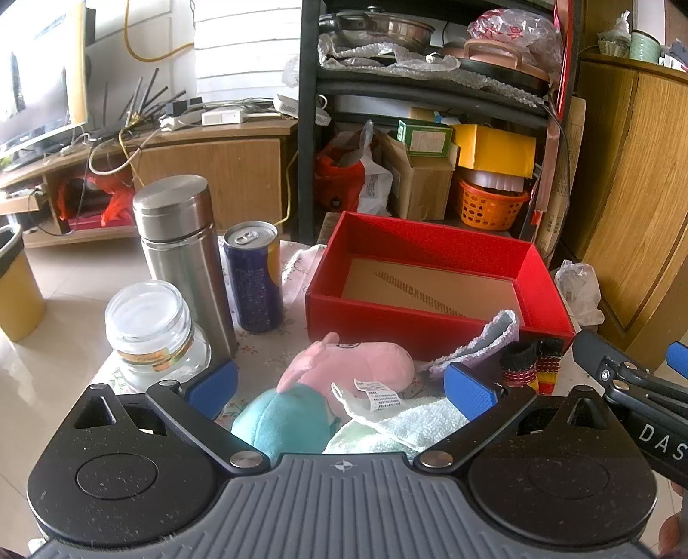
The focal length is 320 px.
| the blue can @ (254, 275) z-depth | 29.5 cm |
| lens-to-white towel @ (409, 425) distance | 15.4 cm |
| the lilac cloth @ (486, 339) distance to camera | 24.3 cm |
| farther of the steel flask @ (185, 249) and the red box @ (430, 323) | the red box |
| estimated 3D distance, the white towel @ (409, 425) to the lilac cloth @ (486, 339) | 12.5 cm |
